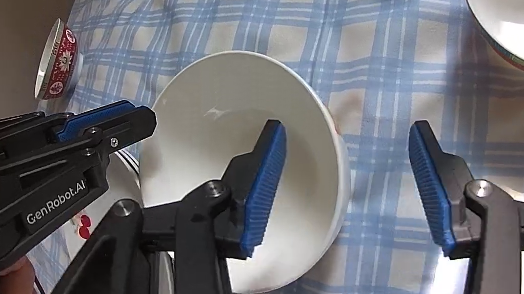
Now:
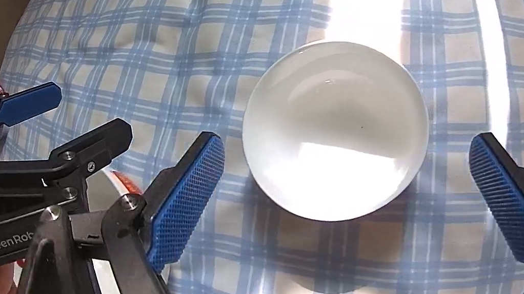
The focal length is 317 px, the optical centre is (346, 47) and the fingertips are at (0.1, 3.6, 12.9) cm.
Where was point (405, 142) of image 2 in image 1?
out of view
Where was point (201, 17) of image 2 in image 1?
out of view
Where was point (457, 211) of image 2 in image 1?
out of view
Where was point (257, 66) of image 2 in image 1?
out of view
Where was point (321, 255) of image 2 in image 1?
out of view
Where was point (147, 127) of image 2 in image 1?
[297, 30]
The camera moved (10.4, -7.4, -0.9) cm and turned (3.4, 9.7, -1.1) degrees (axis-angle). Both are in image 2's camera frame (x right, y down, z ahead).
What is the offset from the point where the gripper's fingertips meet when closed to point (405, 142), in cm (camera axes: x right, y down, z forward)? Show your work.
Same point in image 1: out of view, so can't triangulate
Depth ≈ 20.0 cm
Right of the camera ≈ 3.9 cm
Down from the camera ≈ 6.3 cm
From the fingertips = (right, down, depth) − fingertips = (3.9, 6.3, 20.0) − (0.1, 3.6, 12.9) = (3.8, 2.7, 7.1) cm
Between the fingers? no
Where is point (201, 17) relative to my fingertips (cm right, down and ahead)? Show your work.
Same point in image 1: out of view, so can't triangulate
Depth ≈ 28.6 cm
Right of the camera ≈ -14.2 cm
Down from the camera ≈ -2.9 cm
From the fingertips = (right, down, depth) − fingertips = (-14.2, -2.9, 28.6) − (0.1, 3.6, 12.9) = (-14.3, -6.5, 15.7) cm
Between the fingers? no
